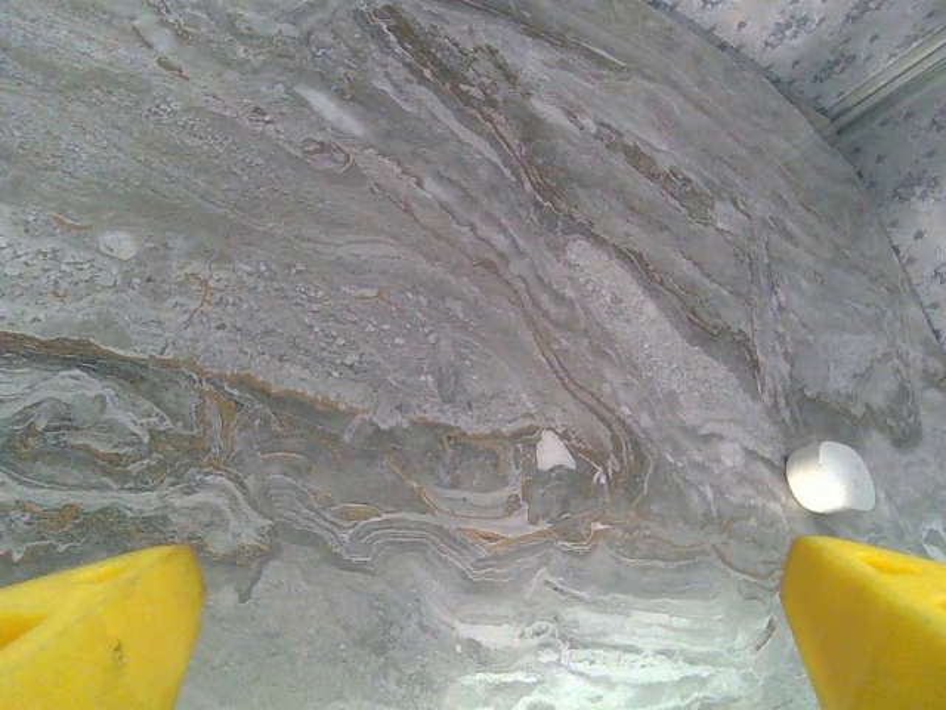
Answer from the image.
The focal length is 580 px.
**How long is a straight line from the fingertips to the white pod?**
309 mm

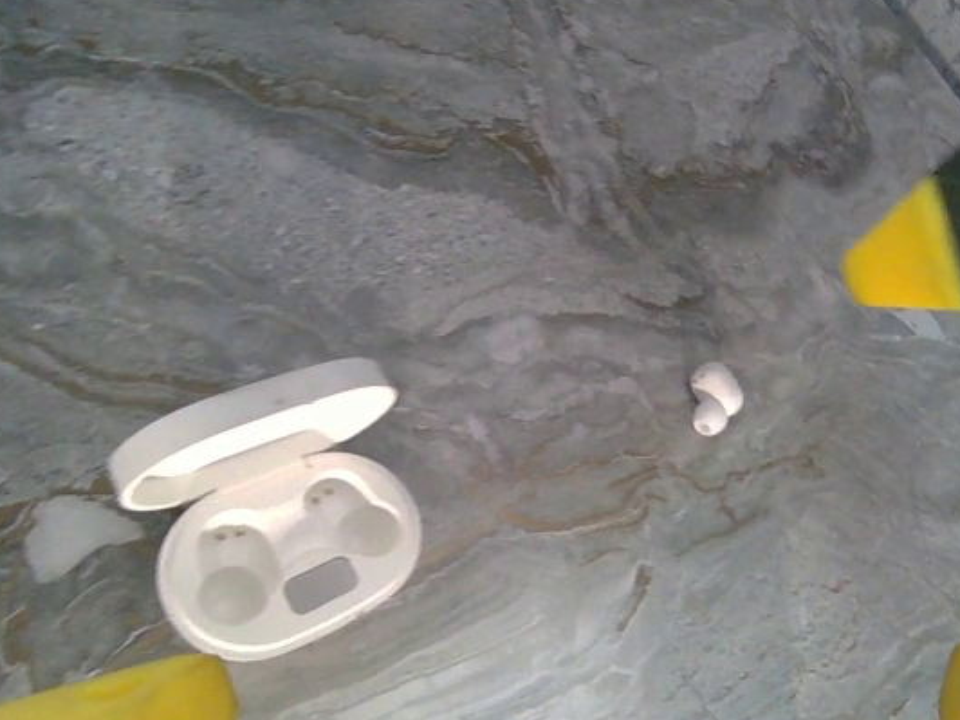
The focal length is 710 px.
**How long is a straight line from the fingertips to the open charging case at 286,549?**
98 mm

